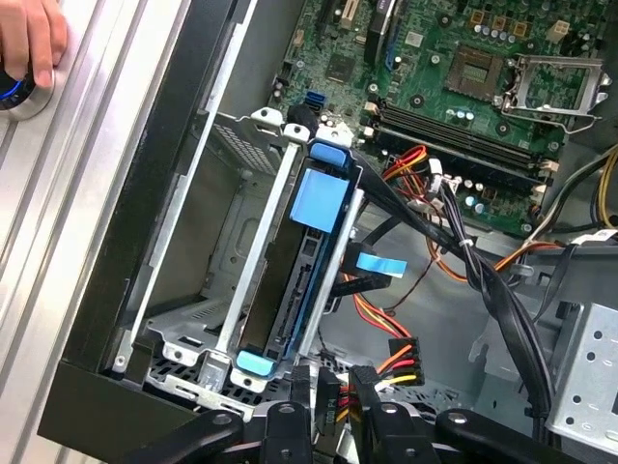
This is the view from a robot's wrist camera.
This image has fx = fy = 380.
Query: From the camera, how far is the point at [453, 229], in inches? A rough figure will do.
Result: Approx. 10in
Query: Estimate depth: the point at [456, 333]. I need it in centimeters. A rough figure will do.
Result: Approx. 33cm
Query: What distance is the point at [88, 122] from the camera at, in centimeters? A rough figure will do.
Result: Approx. 36cm
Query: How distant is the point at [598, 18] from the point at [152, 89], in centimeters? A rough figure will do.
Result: Approx. 39cm
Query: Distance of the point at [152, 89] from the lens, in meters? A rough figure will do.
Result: Approx. 0.36m
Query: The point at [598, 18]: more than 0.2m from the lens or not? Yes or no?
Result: Yes
